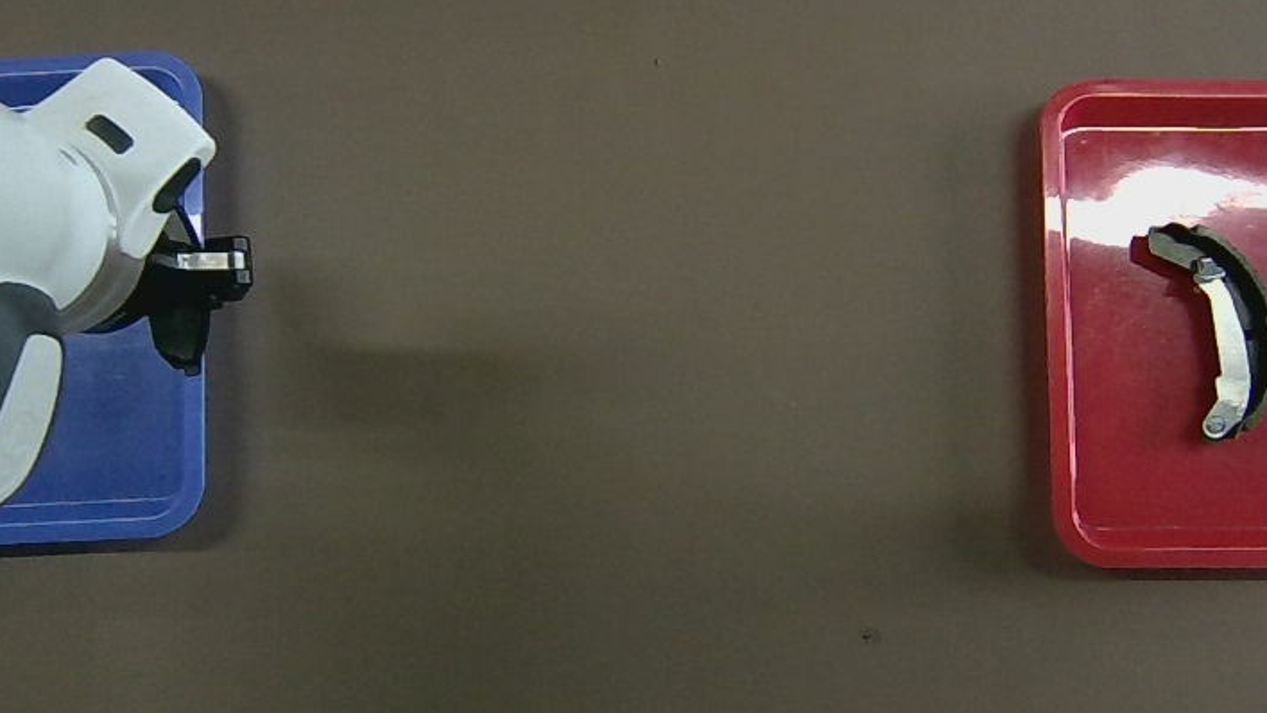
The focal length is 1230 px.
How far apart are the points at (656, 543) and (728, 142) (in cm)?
28.8
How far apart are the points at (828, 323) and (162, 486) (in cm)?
47.2
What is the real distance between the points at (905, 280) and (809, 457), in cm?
14.3
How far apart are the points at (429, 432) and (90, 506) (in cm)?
23.5
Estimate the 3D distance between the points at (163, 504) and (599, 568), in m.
0.297
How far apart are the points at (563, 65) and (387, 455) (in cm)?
30.3
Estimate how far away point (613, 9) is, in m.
0.887
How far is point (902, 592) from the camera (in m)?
0.838
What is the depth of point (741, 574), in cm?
84.1
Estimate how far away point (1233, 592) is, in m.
0.839
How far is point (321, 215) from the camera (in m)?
0.873
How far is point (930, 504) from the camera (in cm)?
84.4
